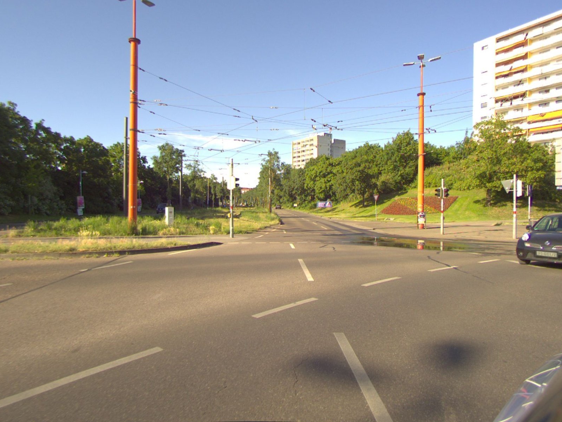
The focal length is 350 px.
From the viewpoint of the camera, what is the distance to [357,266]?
8.94 metres

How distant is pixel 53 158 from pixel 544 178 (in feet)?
225

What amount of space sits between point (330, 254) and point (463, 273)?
383cm

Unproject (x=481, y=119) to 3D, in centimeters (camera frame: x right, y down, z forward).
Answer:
(2521, -1111, 4593)

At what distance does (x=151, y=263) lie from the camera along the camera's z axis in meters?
8.44

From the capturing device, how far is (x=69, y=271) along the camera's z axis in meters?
7.17

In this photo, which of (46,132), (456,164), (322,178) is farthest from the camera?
(322,178)

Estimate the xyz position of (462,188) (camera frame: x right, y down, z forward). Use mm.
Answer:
(26659, -3150, 53384)

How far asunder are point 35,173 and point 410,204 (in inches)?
1946

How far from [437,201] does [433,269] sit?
46.1 metres

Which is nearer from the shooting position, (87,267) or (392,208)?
(87,267)

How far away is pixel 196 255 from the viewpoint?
9.94m

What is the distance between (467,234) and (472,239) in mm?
4105

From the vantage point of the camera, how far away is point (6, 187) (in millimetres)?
39268

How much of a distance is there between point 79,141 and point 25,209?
13.5 meters

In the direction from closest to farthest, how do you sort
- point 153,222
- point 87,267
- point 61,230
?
point 87,267, point 61,230, point 153,222

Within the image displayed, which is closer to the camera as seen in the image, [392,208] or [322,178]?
[392,208]

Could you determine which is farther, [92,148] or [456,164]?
[456,164]

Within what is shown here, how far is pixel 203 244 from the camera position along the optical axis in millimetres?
12600

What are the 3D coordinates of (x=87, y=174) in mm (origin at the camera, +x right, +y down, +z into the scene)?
(-28622, -5183, 49618)

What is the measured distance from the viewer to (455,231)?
23846 millimetres

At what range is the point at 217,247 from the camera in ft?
39.4

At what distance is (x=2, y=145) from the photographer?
33396 mm
